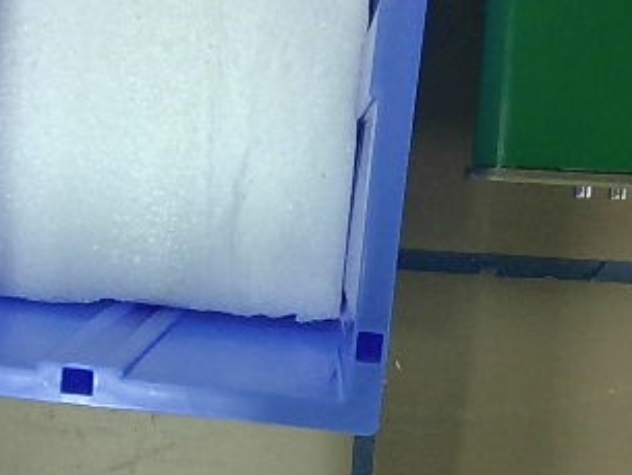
Seen from the camera, the spot at <473, 293> lies at a depth of 17.7 inches.
In camera coordinates, the spot at <328, 428> has a depth of 12.3 inches.
Comparing the spot at <168, 92> with the spot at <237, 405>, the object at greater depth is the spot at <168, 92>.
The distance between the lens and the spot at <620, 59> is 14.6 inches.
The camera is separated from the spot at <106, 233> by 16.3 inches.
Seen from the camera, the spot at <425, 241> lies at a depth of 17.6 inches.
